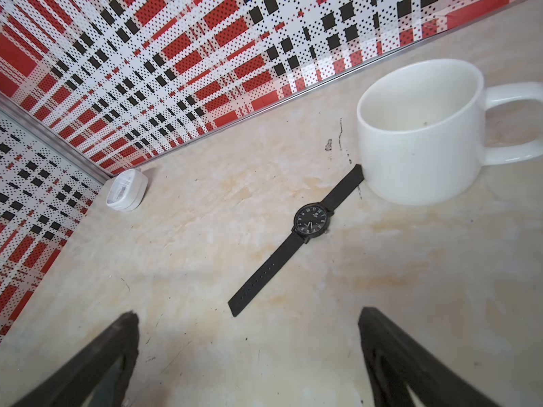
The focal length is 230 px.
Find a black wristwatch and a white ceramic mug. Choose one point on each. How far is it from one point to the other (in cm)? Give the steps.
Black wristwatch: at (312, 216), depth ≈ 26.3 cm
White ceramic mug: at (420, 111), depth ≈ 20.7 cm
Gap across the image ≈ 12.5 cm
Depth gap = 26.3 - 20.7 = 5.6 cm
Distance = √(gap across the image² + depth gap²) = √(12.5² + 5.6²) = 13.7 cm
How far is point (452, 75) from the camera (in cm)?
17.6
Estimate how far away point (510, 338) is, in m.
0.143
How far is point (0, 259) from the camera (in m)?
0.581
